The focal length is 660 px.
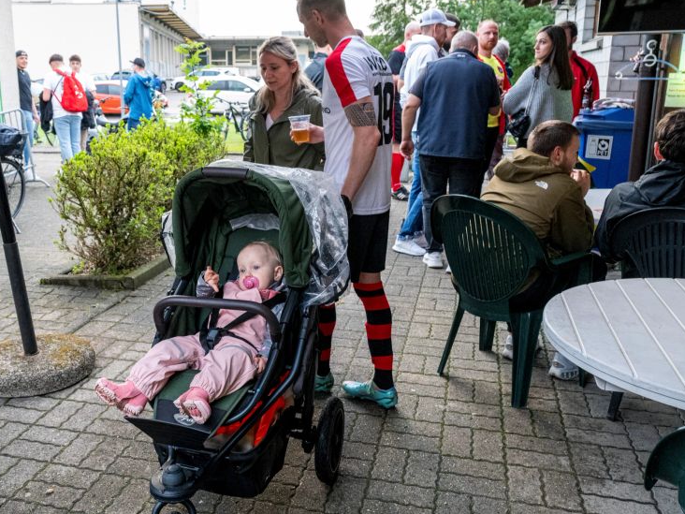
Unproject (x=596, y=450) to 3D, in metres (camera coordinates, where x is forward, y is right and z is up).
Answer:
(3.04, 1.19, -0.91)

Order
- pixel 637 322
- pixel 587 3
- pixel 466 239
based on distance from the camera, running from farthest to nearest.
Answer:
pixel 587 3
pixel 466 239
pixel 637 322

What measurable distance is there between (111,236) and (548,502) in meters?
3.95

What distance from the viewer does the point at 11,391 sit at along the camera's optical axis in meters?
3.61

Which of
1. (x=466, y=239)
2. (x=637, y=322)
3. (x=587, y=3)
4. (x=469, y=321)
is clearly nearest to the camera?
(x=637, y=322)

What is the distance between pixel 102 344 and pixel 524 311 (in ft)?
8.80

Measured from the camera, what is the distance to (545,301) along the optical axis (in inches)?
134

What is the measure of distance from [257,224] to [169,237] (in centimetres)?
41

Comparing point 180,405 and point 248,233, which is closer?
point 180,405

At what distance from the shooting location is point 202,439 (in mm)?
2168

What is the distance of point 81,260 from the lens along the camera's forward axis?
5842 millimetres

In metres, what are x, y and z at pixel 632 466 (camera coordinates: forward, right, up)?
(2.91, 1.30, -0.94)

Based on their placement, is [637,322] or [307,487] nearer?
[637,322]

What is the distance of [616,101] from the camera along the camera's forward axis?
7.68 metres

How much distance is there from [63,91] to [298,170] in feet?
29.0

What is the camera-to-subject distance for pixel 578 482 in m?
2.80

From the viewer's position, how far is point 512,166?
351 centimetres

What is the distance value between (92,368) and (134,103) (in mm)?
8459

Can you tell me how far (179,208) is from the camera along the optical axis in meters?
2.70

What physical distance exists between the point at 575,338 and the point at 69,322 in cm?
374

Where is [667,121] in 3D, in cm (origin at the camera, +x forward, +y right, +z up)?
(317, 159, 66)

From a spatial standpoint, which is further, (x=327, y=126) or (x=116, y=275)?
(x=116, y=275)

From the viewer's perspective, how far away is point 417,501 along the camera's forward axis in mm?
2693
